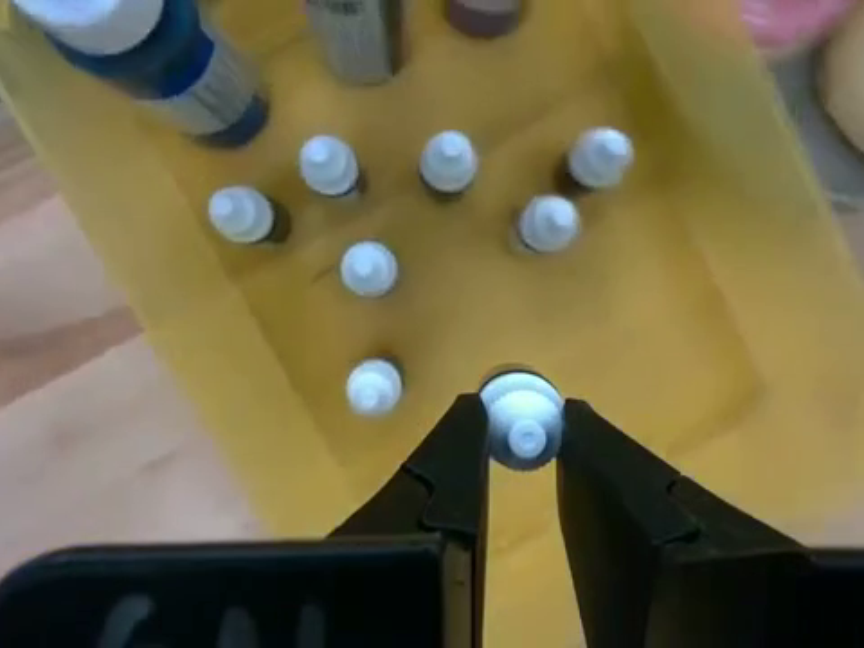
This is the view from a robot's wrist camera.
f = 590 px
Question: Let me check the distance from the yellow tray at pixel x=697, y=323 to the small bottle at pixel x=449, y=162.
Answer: Approximately 12.2 centimeters.

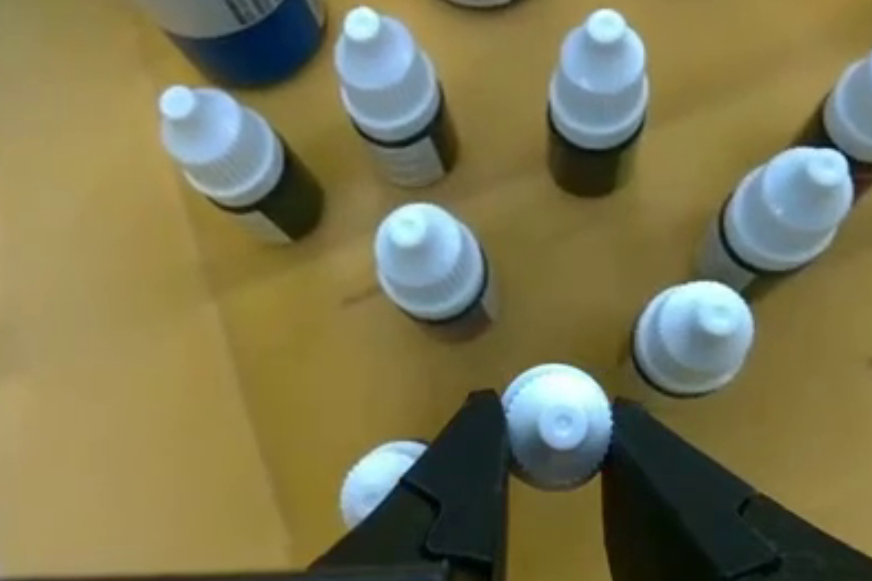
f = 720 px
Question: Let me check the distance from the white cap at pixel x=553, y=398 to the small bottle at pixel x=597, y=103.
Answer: Approximately 5.2 centimeters.

